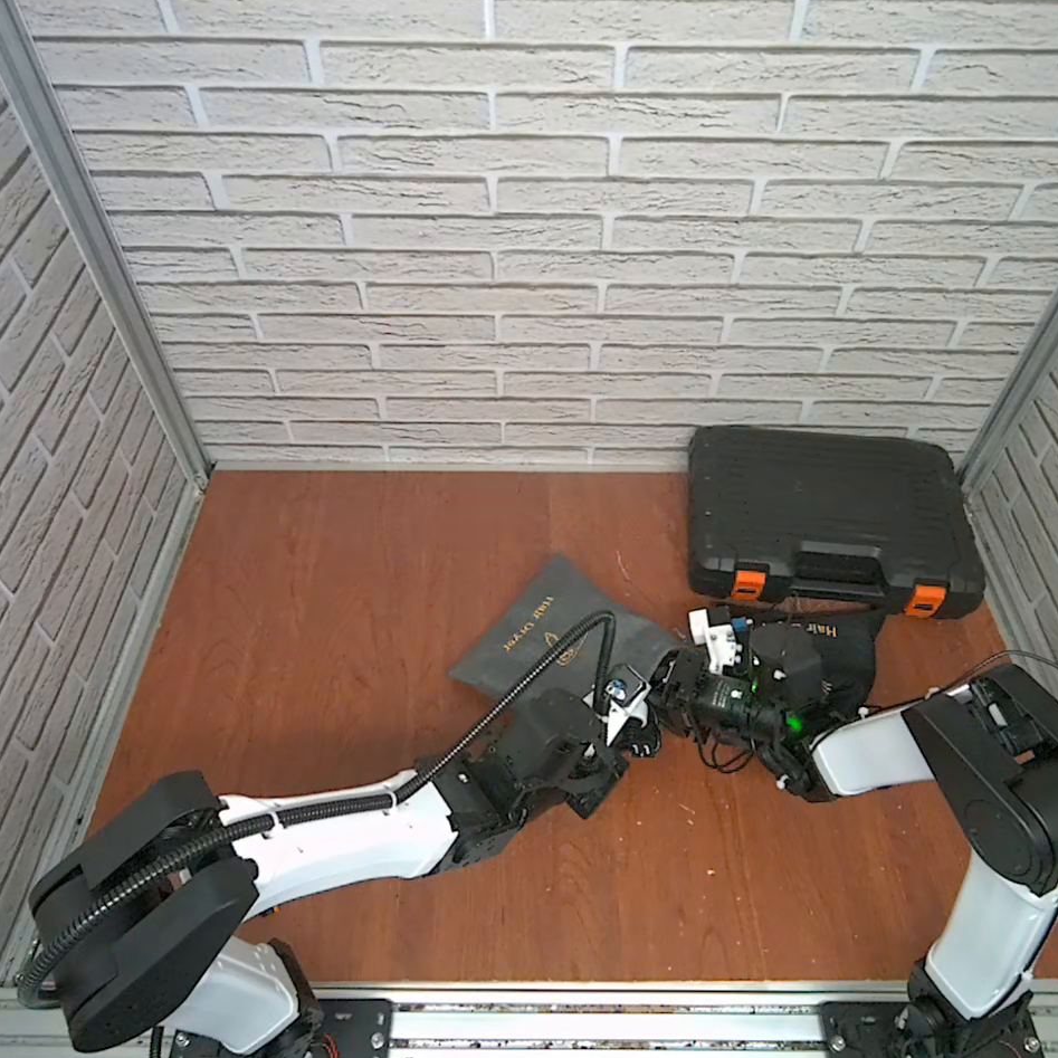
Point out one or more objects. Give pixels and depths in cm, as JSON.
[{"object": "black plastic tool case", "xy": [898, 515], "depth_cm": 107.1}]
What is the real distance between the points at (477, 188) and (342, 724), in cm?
64.7
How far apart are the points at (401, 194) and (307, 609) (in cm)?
52.8
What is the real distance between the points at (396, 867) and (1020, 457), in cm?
104.7
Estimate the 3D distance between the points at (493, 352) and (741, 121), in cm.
41.6
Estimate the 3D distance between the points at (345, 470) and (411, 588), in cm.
26.6
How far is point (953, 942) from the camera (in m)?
0.631
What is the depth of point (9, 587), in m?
0.831
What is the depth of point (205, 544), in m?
1.153
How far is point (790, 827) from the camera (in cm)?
89.1
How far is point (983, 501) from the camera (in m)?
1.258
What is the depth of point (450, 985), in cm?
79.8
